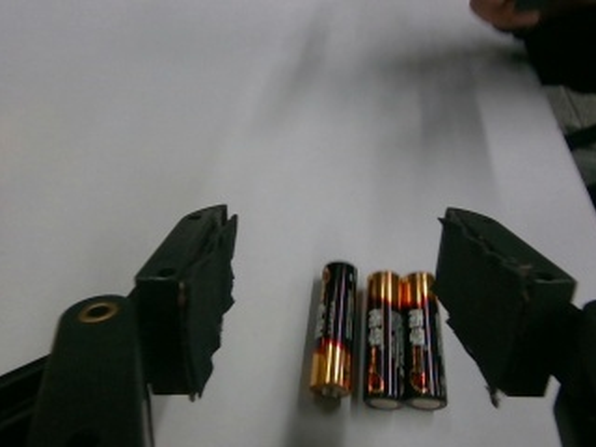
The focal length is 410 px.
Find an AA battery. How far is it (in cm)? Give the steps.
Pixel: (384, 319)
Edge pixels: (382, 408), (387, 272)
Apparent size = √((387 − 382)² + (408 − 272)²) = 136 px
Actual size ≈ 4.9 cm
Distance = focal length × actual size ÷ apparent size = 410 × 4.9 ÷ 136 = 14.8 cm
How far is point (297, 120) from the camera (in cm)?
23.6
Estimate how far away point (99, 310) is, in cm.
6.8
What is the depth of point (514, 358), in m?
0.07
